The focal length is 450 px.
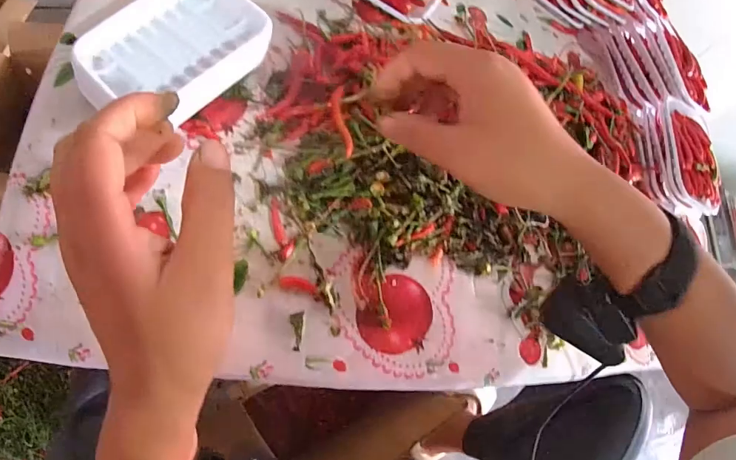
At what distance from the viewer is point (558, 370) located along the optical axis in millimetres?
365

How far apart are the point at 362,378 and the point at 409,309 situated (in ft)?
0.200

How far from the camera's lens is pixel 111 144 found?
0.144 meters

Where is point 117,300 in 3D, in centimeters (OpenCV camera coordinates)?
(-8.8, 2.5, 14.2)

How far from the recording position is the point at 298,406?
2.235 feet

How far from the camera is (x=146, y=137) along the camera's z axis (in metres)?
0.176

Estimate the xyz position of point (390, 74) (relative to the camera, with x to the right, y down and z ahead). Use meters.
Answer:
(0.015, -0.088, 0.249)

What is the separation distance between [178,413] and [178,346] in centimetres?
3.4

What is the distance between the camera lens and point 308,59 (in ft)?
1.120

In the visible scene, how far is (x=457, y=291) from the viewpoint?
1.136 ft

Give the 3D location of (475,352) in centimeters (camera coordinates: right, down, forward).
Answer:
(8.6, 9.3, 33.7)

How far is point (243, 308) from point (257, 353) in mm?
31

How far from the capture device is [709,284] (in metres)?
0.205

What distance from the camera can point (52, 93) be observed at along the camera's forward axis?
0.267 metres

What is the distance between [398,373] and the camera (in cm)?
30.7
